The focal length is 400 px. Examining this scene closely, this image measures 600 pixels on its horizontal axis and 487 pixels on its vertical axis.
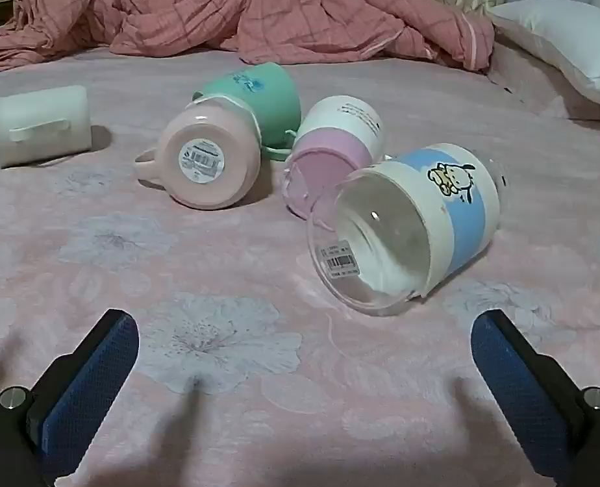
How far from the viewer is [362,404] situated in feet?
0.516

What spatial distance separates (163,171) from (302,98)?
0.376 metres

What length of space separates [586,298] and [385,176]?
0.544ft

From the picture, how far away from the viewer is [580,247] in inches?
10.74

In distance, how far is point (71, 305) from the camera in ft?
0.636

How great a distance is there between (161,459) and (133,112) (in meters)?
0.496

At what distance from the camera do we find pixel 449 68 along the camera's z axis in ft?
3.210

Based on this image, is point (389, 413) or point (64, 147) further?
point (64, 147)

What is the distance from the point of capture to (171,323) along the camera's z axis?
0.194 m

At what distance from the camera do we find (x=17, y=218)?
0.262m

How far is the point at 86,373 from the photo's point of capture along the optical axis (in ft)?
0.254

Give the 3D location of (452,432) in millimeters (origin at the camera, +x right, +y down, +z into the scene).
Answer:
(61, 79, 143)

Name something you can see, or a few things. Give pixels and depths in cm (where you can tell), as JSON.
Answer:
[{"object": "crumpled pink quilt", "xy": [236, 15], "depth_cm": 92.2}, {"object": "pink mug", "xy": [210, 161], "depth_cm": 28.8}, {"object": "white mug", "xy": [41, 132], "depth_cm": 32.2}, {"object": "green cup", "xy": [252, 93], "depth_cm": 36.5}, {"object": "white-and-purple cup", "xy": [333, 154], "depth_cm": 26.7}, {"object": "blue cartoon band", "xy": [467, 215]}]

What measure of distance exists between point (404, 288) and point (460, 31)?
3.327 feet

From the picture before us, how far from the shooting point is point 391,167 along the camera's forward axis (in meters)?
0.215

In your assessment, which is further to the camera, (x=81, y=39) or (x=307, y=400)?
(x=81, y=39)

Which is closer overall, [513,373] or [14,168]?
[513,373]

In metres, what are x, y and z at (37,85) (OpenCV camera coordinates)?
(-0.531, -0.299, 0.628)
